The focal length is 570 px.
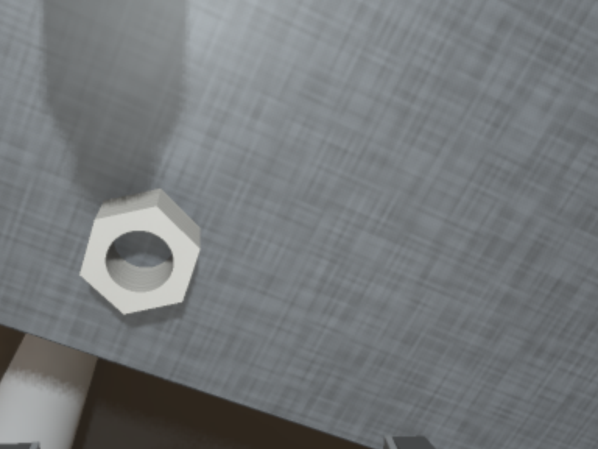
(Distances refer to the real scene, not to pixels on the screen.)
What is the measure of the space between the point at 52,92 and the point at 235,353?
12.9 cm

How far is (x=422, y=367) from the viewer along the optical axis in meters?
0.262

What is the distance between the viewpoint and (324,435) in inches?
34.73

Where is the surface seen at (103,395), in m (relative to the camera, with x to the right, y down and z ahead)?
(-0.253, 0.220, 0.721)

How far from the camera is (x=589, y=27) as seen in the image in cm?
21.7

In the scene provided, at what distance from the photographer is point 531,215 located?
0.794 ft

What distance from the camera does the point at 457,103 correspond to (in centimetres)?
21.9

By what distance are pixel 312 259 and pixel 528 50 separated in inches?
4.39

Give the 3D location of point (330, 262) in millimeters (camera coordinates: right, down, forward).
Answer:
(12, 15, 235)

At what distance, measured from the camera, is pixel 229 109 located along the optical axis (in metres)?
0.205

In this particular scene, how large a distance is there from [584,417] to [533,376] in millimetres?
37

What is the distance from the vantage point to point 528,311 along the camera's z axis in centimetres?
25.9

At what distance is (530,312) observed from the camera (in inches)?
10.22
